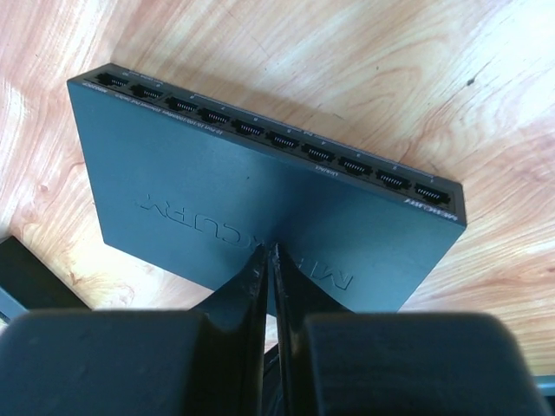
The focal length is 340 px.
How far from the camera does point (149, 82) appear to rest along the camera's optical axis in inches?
5.56

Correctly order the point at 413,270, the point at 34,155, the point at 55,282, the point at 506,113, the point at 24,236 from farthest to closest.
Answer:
the point at 55,282 → the point at 24,236 → the point at 34,155 → the point at 413,270 → the point at 506,113

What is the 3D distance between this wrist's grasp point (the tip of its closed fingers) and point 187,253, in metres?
0.049

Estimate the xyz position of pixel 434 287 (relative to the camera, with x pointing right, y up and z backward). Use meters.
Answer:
(0.079, -0.040, -0.164)

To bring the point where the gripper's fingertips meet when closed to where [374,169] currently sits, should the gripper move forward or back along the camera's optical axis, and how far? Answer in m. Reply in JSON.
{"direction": "back", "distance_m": 0.024}

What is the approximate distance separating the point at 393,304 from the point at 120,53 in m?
0.161

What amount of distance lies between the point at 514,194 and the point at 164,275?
21.6 cm

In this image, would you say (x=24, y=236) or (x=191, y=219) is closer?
(x=191, y=219)

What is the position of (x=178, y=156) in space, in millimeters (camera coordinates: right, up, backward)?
(-38, 20, -134)

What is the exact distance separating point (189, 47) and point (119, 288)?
22.4 centimetres

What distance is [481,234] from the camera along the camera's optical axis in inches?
5.42

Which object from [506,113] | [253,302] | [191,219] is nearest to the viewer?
[253,302]

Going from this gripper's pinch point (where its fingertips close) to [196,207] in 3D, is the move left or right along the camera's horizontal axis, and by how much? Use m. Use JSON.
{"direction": "left", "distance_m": 0.033}

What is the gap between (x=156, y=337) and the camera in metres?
0.032

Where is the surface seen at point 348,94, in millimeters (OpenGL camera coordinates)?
(27, 41, -122)

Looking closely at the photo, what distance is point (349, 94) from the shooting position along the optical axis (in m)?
0.122

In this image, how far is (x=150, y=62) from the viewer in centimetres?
14.2

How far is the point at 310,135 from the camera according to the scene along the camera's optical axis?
5.27 inches

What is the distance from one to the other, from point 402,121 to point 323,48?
0.126ft

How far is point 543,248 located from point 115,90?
0.181 metres

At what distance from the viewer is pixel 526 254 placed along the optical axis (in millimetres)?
136

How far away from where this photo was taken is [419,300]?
173mm

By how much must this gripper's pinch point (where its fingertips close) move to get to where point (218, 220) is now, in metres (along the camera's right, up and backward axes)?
(-0.024, 0.014, -0.001)

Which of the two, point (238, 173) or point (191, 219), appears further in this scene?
point (191, 219)

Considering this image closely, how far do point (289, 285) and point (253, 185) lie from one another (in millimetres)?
48

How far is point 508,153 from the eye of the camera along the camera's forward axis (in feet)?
0.378

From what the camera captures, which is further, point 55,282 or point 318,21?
point 55,282
